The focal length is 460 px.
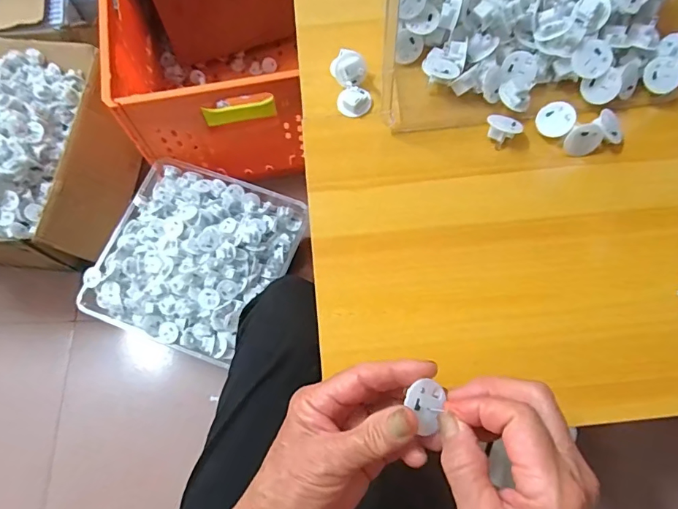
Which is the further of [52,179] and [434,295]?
[52,179]

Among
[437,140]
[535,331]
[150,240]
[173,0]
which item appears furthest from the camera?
[173,0]

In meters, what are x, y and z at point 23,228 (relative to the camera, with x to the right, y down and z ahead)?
(-0.546, -0.045, 0.788)

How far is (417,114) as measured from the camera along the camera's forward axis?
0.445m

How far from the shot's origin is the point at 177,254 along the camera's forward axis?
0.748 m

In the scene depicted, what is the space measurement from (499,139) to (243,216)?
0.490m

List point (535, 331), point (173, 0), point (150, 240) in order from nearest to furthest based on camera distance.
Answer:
point (535, 331), point (150, 240), point (173, 0)

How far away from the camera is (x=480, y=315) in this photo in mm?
381

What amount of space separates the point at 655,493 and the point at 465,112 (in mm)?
773

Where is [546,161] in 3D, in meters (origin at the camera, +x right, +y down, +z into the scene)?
(0.194, -0.086, 0.425)

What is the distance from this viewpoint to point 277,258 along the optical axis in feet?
2.576

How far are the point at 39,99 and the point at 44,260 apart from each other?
30.8 cm

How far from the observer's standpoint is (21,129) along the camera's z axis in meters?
0.809

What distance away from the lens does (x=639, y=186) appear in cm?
41.5

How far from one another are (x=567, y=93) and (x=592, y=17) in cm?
6.6

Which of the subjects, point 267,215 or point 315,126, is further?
point 267,215

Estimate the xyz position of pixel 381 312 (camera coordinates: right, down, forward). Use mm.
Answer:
(35, 48, 376)

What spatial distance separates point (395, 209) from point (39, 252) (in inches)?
27.77

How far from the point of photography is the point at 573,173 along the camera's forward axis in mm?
421

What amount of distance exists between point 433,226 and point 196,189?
55.1cm

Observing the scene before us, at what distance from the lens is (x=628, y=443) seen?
2.654 feet

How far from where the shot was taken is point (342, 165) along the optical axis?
1.400 feet

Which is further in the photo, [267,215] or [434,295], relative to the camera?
[267,215]
